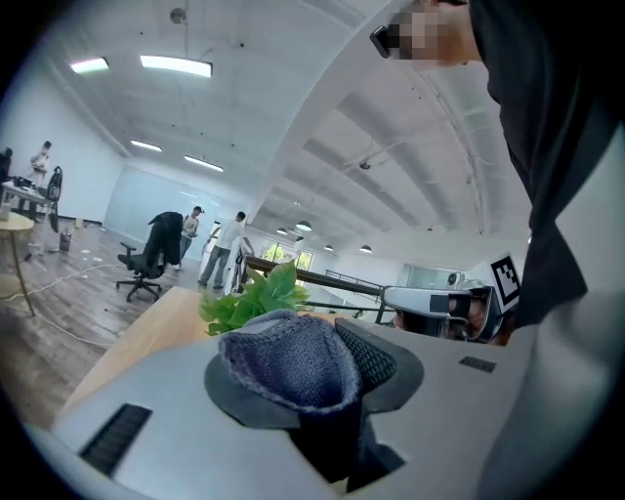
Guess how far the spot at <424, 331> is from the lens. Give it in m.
The camera is 0.149 m from the spot at <424, 331>.

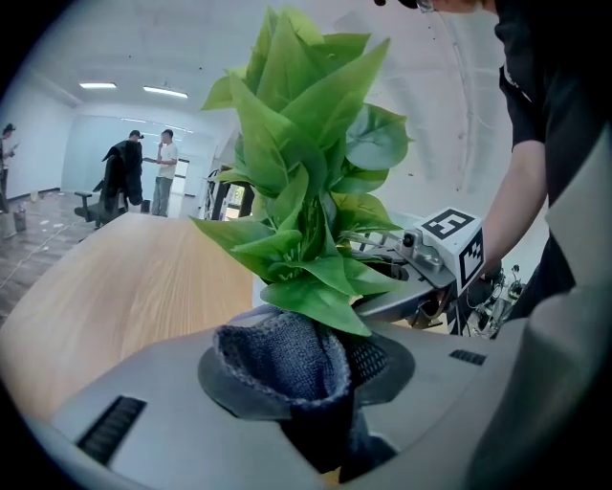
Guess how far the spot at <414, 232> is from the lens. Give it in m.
The camera is 0.179 m from the spot at <414, 232>.

